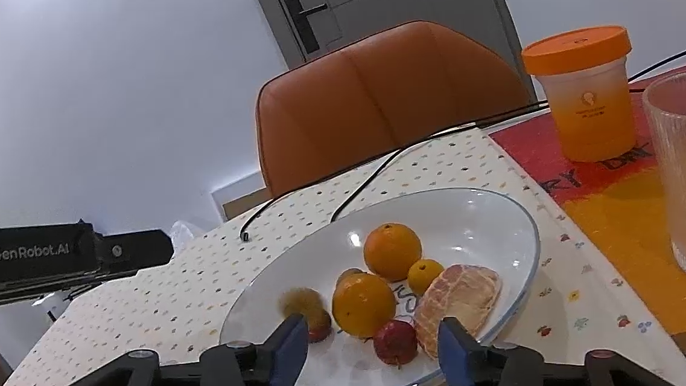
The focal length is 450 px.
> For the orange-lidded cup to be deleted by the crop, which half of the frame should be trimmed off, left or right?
right
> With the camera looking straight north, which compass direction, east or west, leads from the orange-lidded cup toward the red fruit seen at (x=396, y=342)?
west
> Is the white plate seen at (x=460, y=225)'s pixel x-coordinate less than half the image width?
no
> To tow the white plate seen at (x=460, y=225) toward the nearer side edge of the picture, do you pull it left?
no
